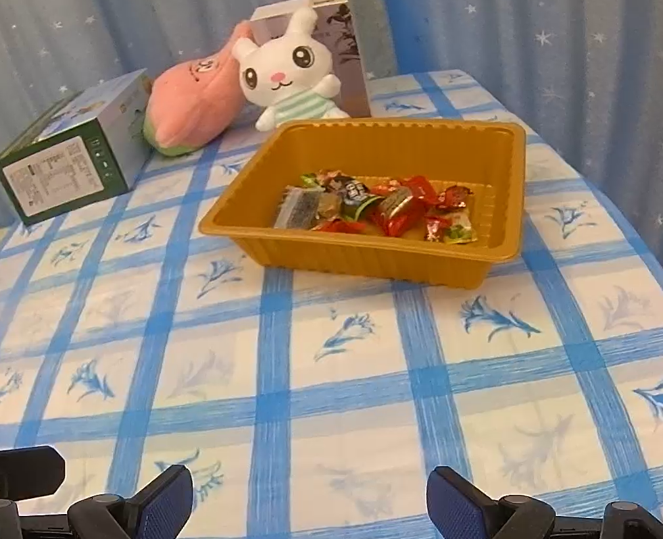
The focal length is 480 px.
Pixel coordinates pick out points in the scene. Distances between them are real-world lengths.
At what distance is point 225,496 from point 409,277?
0.759 ft

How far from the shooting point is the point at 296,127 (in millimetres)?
556

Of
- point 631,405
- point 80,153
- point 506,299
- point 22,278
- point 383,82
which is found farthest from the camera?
point 383,82

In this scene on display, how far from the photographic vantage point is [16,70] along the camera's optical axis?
94.2 centimetres

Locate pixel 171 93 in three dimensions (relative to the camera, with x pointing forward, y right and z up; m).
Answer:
(0.674, -0.230, 0.268)

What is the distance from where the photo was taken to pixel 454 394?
12.95 inches

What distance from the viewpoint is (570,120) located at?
2.683 feet

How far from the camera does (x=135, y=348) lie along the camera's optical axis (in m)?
0.426

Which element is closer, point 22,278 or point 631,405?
point 631,405

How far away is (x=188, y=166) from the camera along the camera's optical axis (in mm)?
695

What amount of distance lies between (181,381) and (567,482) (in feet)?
0.993

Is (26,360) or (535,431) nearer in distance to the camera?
(535,431)

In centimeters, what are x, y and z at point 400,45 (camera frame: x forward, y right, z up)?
(83.1, 12.7, 41.3)

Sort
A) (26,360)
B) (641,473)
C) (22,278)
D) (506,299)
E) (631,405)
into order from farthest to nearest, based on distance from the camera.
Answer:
(22,278) → (26,360) → (506,299) → (631,405) → (641,473)

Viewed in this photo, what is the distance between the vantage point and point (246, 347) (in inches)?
15.78

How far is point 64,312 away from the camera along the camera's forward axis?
49.0 cm

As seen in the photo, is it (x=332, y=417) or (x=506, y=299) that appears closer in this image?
(x=332, y=417)

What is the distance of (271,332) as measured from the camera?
409 millimetres

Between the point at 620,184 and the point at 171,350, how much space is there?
0.899 metres

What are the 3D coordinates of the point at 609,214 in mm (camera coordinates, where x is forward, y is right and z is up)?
(450, 284, 68)

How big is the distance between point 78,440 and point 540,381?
368 mm

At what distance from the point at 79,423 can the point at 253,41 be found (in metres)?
0.534

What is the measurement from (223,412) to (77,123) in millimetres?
494
